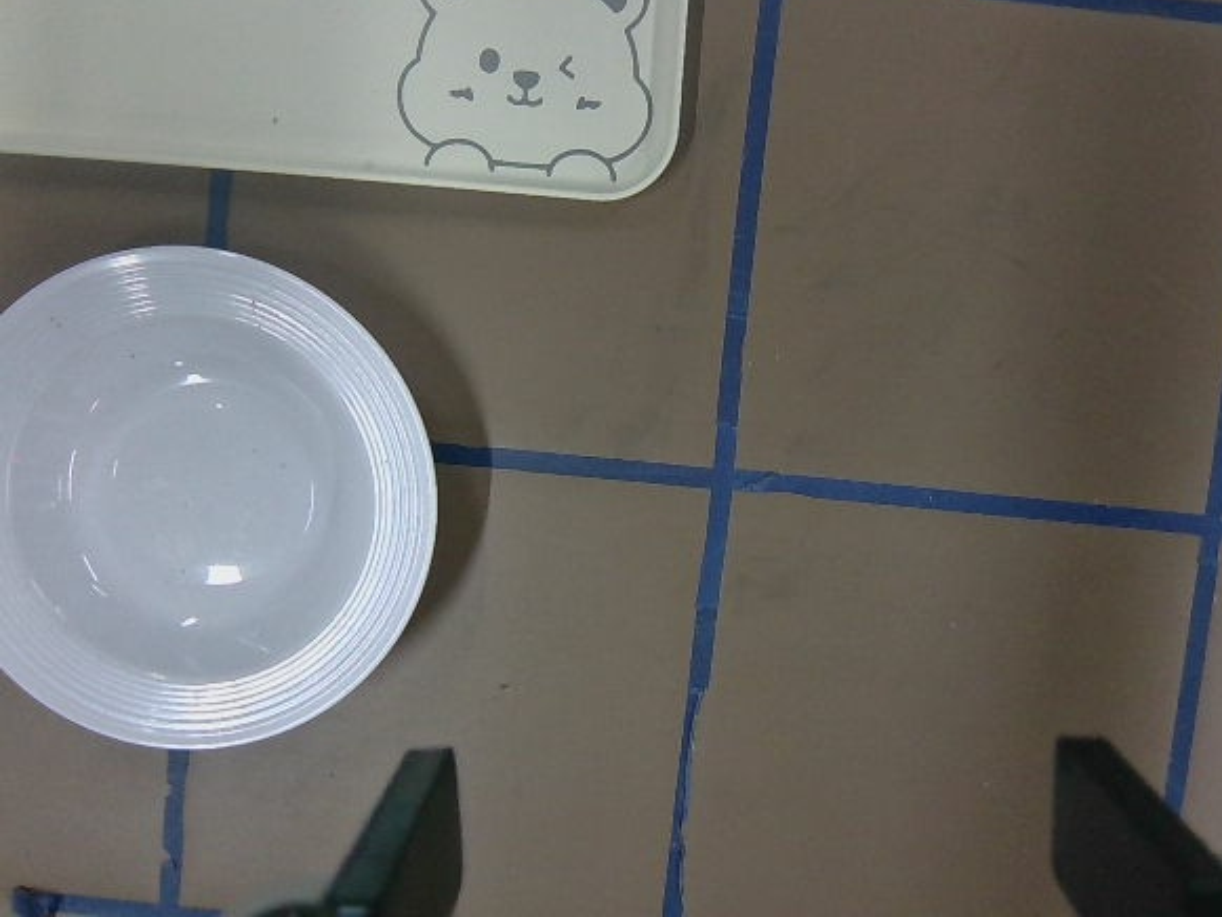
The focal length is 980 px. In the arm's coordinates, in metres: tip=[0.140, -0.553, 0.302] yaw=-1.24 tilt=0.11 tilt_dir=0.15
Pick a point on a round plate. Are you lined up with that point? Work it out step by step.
Round plate: at (217, 512)
Where the gripper would land: (693, 530)
Gap right in the image ~ -0.223 m
Gap up in the image ~ 0.014 m
Image right, in the arm's axes = (cos(yaw), sin(yaw)) = (cos(-1.24), sin(-1.24)) = (0.325, -0.946)
Image up, in the arm's axes = (-sin(yaw), cos(yaw)) = (0.946, 0.325)
Move = gap right * image right + gap up * image up = -0.223 * (0.325, -0.946) + 0.014 * (0.946, 0.325) = (-0.059, 0.216) m
New position = tip + move = (0.140, -0.553) + (-0.059, 0.216) = (0.081, -0.337) m
Distance to move = sqrt((-0.059)**2 + 0.216**2) = 0.224 m
Lined up (within 0.02 m)? 0.224 >= 0.02, so no
